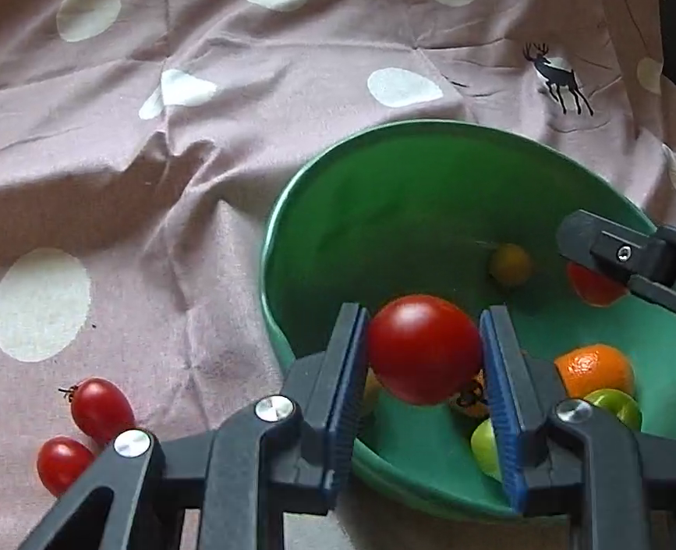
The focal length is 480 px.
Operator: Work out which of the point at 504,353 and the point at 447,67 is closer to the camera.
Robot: the point at 504,353
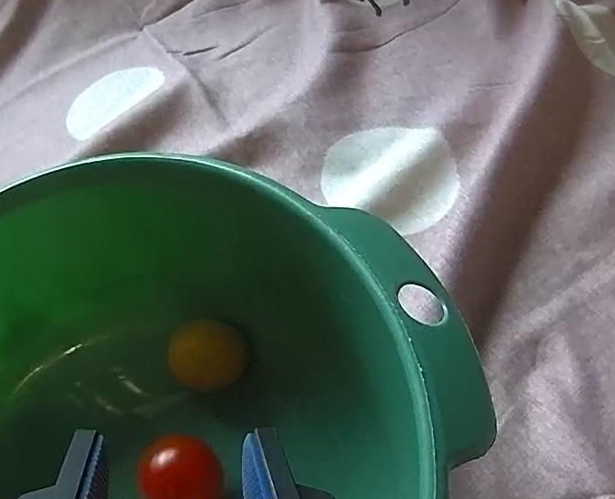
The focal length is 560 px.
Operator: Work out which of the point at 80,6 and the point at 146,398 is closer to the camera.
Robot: the point at 146,398
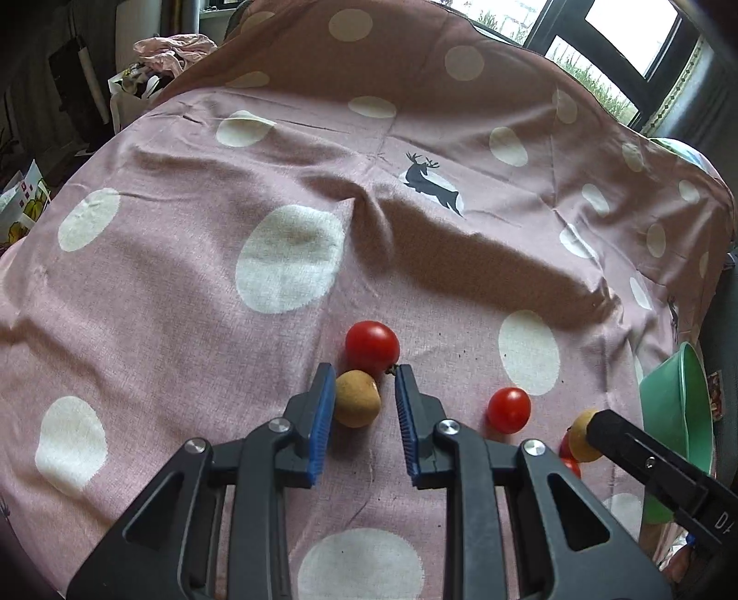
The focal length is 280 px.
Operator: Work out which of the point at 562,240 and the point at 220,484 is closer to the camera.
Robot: the point at 220,484
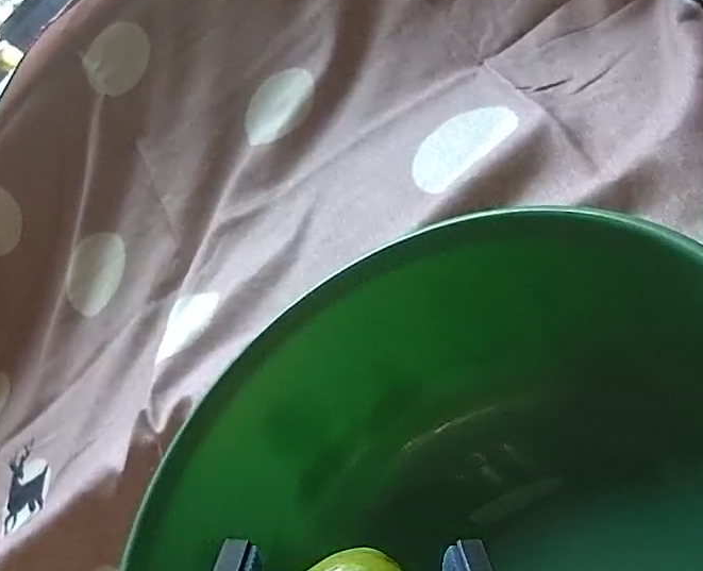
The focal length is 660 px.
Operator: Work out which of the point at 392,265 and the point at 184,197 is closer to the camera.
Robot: the point at 392,265
